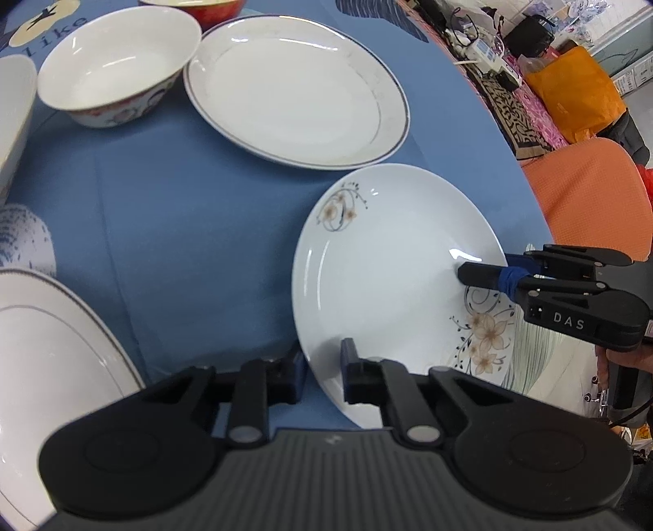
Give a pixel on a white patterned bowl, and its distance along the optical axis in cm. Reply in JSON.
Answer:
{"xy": [114, 73], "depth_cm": 13.8}

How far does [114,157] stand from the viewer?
0.145 meters

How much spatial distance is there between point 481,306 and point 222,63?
0.268m

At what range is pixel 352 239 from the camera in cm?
17.9

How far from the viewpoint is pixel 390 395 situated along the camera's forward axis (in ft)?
0.256

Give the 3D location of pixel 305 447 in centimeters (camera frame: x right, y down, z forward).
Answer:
(-0.6, 3.7, 5.6)

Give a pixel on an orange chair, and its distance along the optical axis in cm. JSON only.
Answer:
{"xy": [591, 195], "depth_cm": 54.8}

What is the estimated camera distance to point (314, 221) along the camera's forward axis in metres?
0.157

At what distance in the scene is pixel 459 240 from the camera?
0.212 metres

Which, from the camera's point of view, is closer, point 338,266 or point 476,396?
point 476,396

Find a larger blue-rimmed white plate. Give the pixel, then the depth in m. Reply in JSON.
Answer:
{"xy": [298, 89], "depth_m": 0.207}

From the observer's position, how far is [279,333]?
16.5 centimetres

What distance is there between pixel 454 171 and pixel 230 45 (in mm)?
231

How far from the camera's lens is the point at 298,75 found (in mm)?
210

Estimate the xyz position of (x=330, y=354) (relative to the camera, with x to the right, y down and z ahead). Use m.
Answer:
(-0.003, 0.043, 0.154)

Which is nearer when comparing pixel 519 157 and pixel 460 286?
pixel 460 286

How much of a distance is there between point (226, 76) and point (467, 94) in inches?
12.54

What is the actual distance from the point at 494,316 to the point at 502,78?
2.572 feet

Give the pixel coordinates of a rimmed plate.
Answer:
[45, 359]

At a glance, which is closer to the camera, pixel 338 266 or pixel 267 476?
pixel 267 476

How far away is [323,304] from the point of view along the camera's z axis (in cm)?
16.3
